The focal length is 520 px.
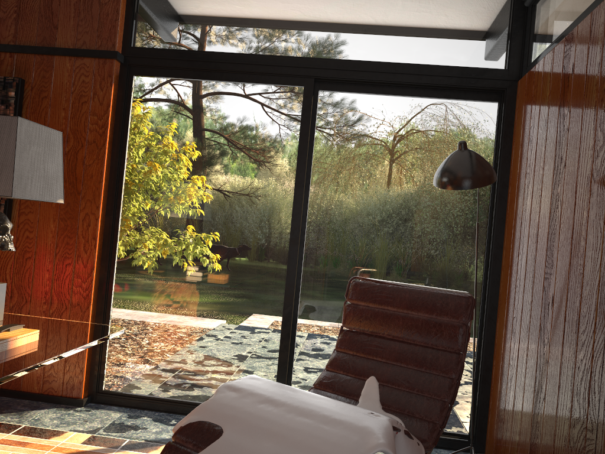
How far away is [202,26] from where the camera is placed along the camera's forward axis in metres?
2.96

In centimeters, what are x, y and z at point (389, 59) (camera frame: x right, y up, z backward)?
(47, 91, -285)

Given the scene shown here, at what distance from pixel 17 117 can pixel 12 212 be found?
4.58 ft

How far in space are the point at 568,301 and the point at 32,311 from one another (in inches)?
106

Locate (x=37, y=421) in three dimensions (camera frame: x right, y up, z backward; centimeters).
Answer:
(-133, -98, -263)

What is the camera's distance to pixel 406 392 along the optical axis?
208cm

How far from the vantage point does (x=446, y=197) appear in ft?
9.35

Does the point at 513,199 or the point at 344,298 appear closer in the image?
the point at 513,199

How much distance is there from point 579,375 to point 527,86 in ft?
4.82

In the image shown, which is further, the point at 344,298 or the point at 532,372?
the point at 344,298

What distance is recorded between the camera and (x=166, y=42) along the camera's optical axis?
9.76 feet

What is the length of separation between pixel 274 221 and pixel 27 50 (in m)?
1.69

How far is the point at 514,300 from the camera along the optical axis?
249 centimetres

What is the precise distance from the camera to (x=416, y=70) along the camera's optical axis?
282 centimetres

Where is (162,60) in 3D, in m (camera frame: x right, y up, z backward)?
(-0.79, 0.94, -2.96)

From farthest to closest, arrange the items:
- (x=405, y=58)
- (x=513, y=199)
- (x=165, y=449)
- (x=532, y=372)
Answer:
(x=405, y=58), (x=513, y=199), (x=532, y=372), (x=165, y=449)

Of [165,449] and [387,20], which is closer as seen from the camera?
[165,449]

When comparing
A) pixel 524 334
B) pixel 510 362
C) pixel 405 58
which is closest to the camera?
pixel 524 334

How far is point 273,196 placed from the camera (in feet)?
9.50

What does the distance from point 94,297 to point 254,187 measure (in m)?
1.09

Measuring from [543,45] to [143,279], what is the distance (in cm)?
240

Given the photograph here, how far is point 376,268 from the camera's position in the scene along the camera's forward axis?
288 centimetres

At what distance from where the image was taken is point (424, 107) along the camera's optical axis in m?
2.87
